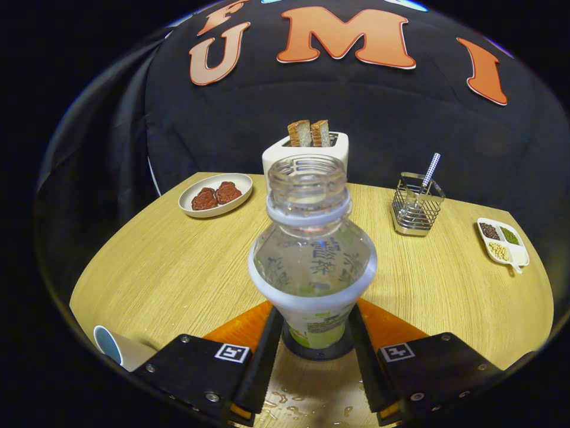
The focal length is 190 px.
At what distance from the camera does pixel column 382, row 85 appear? (Unit: inches) Return JSON. Answer: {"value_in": 12.4}
Give me the range from the camera to pixel column 186, row 145. (Unit: inches) Return JSON. Answer: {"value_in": 27.8}
How far from the camera would you say pixel column 153, row 233 is? (Unit: inches) Return JSON. Answer: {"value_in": 14.8}
Work out how far pixel column 179, row 268 is from the camera's viewpoint. (Unit: inches) Return JSON. Answer: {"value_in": 11.5}
Say the depth of pixel column 398, row 248. (Unit: inches) Return JSON. Answer: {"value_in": 10.9}
